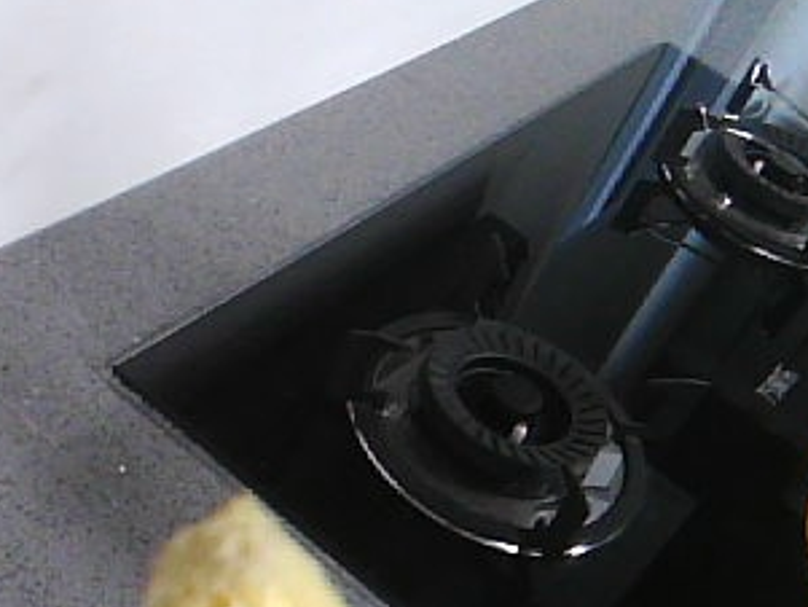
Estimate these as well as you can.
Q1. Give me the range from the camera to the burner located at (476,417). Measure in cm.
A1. Around 71.6 centimeters.

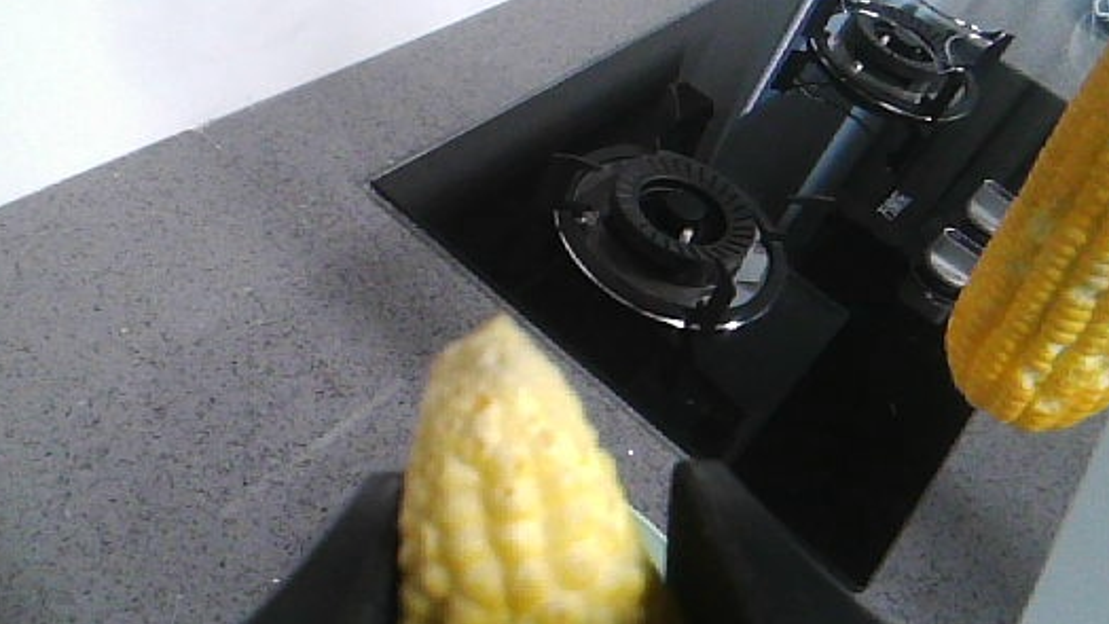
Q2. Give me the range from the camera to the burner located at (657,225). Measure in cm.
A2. Around 72.7 centimeters.

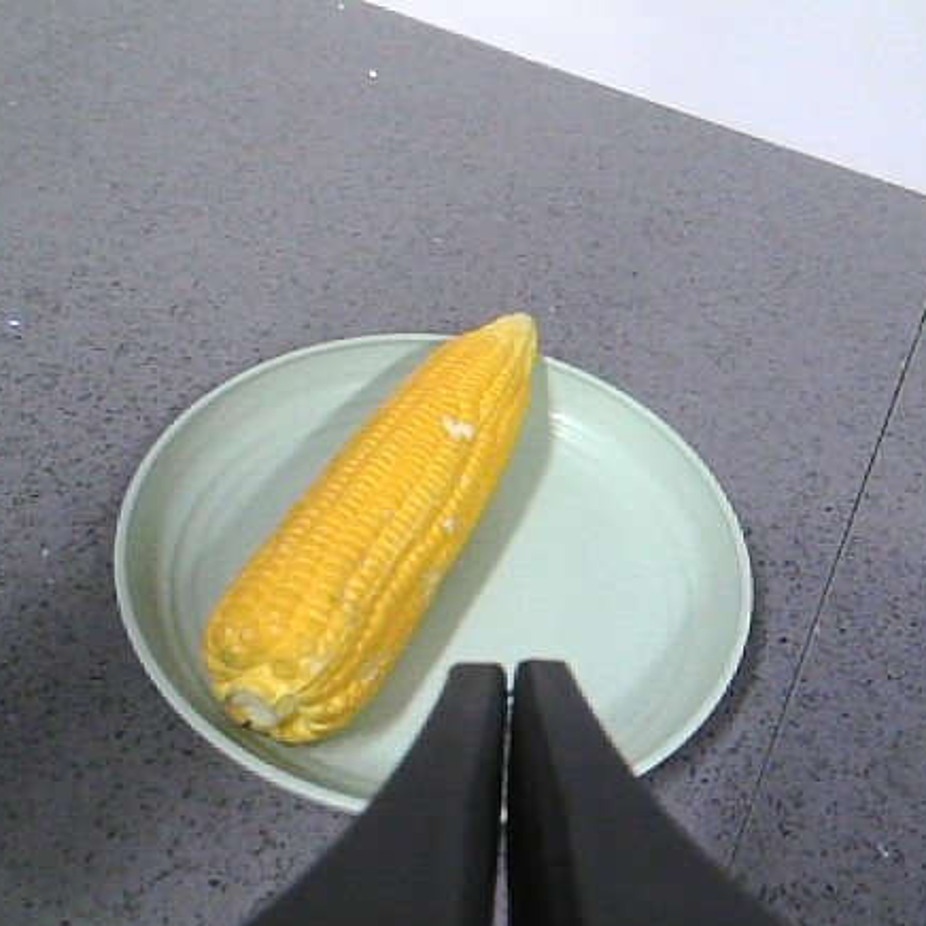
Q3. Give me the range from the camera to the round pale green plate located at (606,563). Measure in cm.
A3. Around 35.4 centimeters.

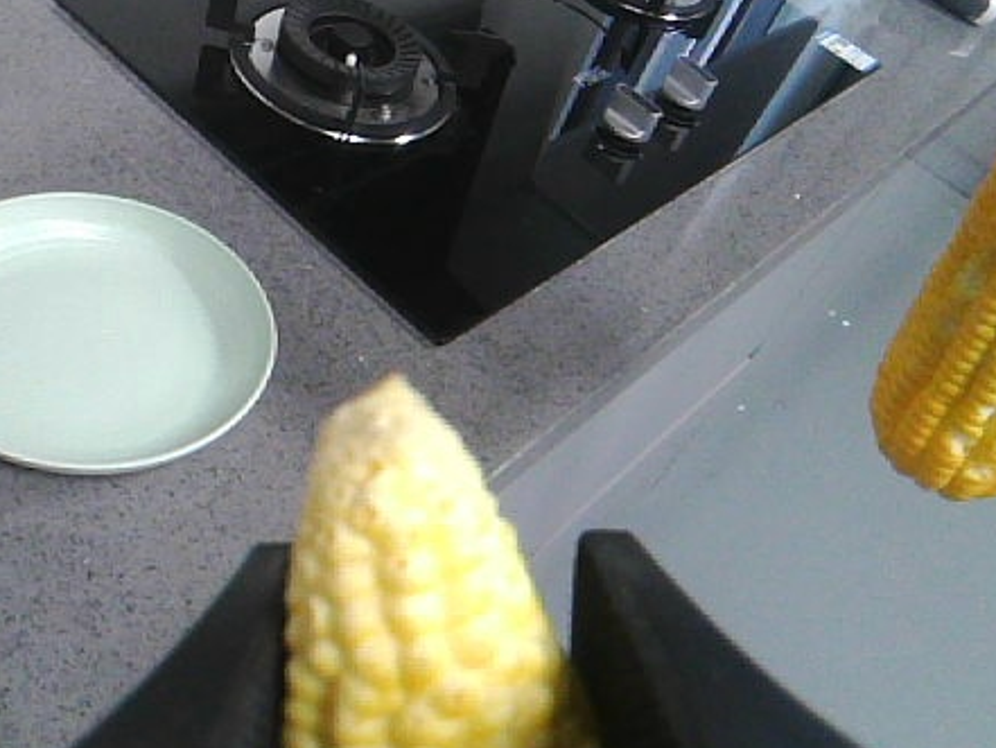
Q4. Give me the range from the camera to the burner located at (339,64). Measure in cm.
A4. Around 80.9 centimeters.

